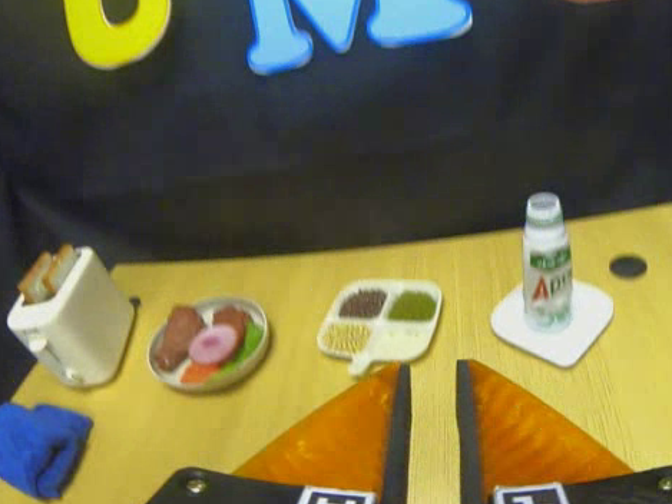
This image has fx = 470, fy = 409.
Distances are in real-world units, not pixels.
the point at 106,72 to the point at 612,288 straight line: 92 centimetres
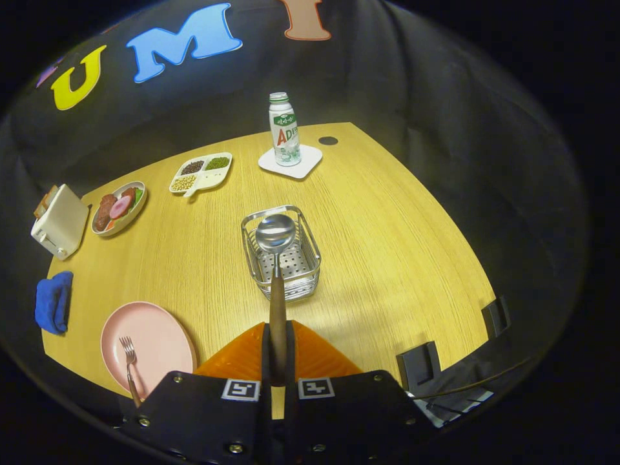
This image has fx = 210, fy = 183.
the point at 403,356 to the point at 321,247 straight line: 21 centimetres
